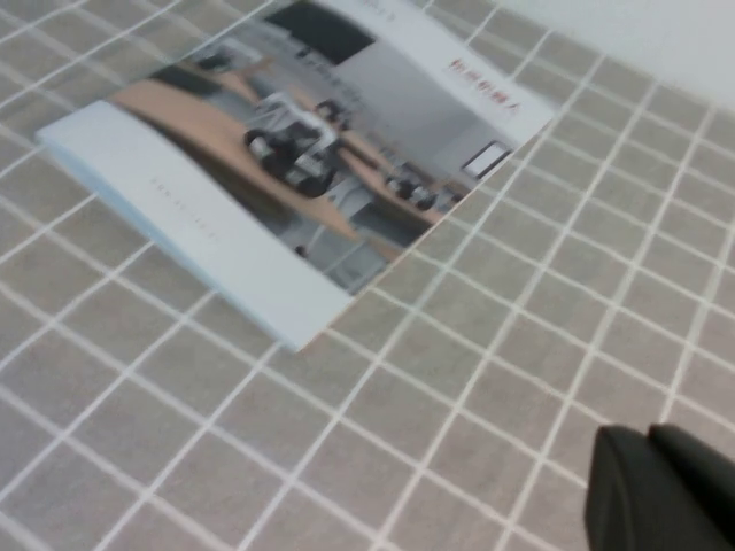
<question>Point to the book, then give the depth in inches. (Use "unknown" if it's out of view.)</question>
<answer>(304, 149), 17.5 in</answer>
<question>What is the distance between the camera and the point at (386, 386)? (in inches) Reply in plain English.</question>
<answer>About 14.4 in from the camera.</answer>
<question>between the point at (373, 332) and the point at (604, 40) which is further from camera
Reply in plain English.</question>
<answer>The point at (604, 40) is the farther one.</answer>
